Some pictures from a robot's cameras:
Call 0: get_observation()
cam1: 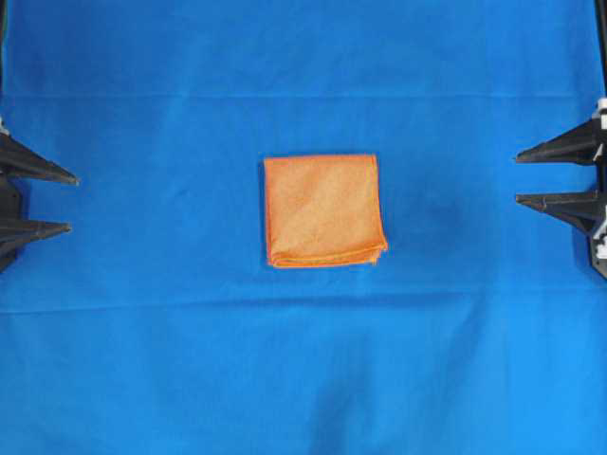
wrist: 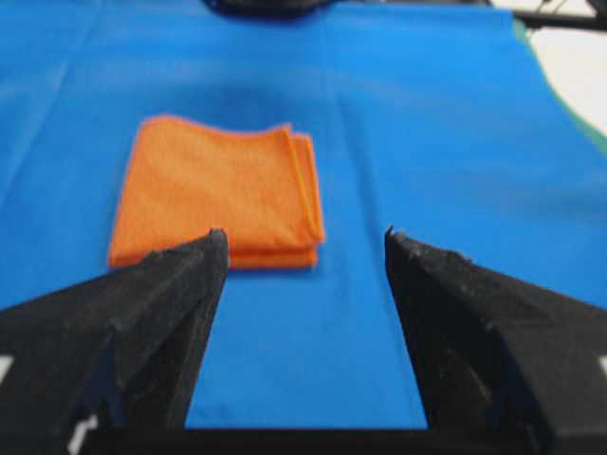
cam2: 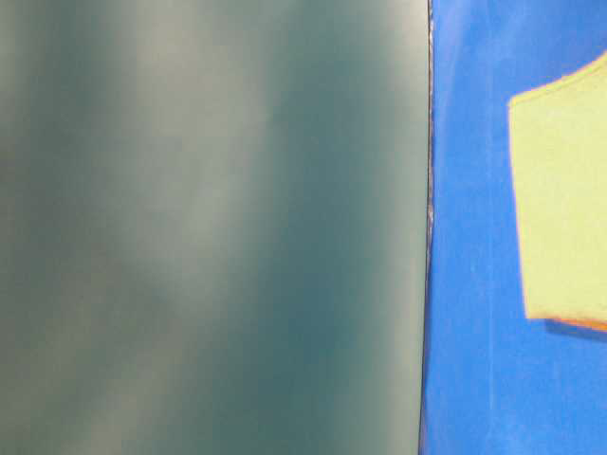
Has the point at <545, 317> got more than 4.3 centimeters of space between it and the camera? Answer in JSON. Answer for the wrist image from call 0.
{"answer": true}
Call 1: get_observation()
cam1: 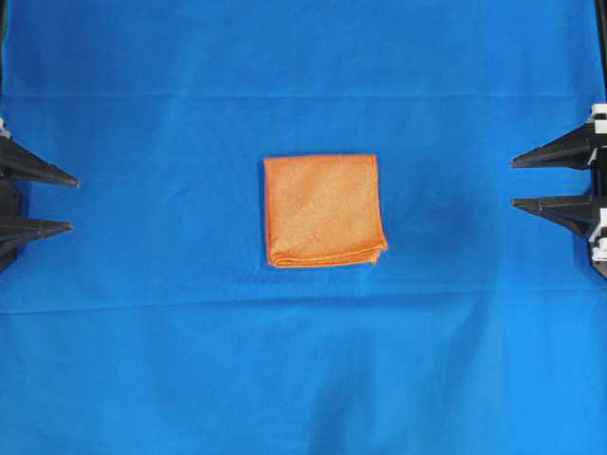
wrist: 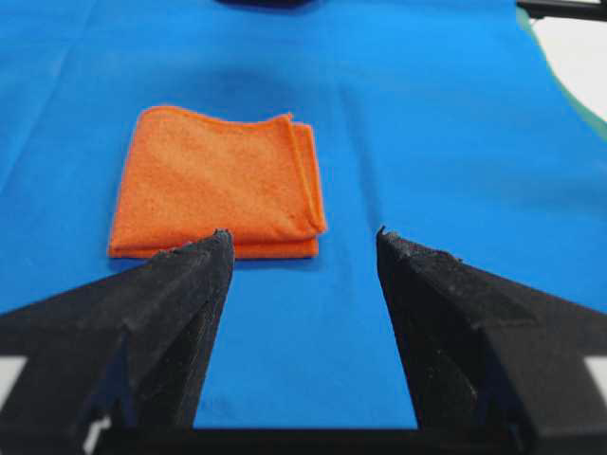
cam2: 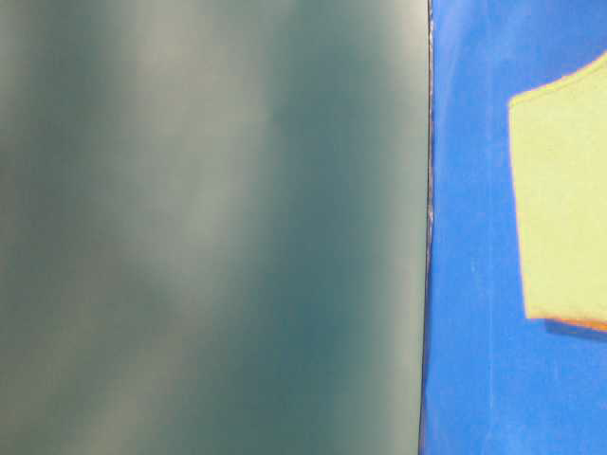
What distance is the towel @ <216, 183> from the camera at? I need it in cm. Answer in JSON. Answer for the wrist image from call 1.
{"answer_cm": 45.0}
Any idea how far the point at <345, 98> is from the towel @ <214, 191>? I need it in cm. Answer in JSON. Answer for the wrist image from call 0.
{"answer_cm": 21.3}
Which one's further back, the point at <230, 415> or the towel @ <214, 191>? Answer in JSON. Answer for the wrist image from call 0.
{"answer": "towel @ <214, 191>"}
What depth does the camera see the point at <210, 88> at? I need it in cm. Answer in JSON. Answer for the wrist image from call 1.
{"answer_cm": 58.3}
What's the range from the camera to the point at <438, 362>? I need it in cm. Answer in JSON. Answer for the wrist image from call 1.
{"answer_cm": 13.0}
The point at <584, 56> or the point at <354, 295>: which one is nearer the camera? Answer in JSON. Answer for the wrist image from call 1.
{"answer": "point at <354, 295>"}
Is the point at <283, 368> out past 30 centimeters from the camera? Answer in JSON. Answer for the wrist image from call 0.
{"answer": true}
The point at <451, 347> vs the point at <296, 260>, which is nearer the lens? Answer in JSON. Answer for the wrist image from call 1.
{"answer": "point at <451, 347>"}
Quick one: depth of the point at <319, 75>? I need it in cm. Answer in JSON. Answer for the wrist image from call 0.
{"answer_cm": 63.8}
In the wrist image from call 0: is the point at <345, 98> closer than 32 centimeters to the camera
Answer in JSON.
{"answer": false}
